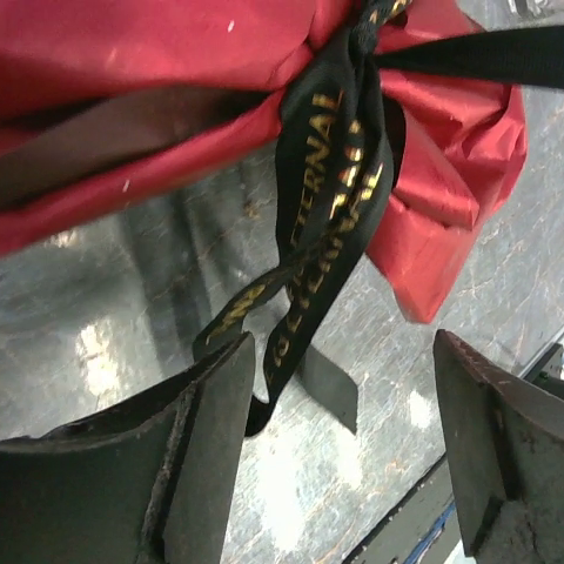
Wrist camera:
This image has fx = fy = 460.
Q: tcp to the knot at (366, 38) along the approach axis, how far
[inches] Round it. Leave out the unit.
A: 2
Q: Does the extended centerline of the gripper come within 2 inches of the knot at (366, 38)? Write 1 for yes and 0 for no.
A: 0
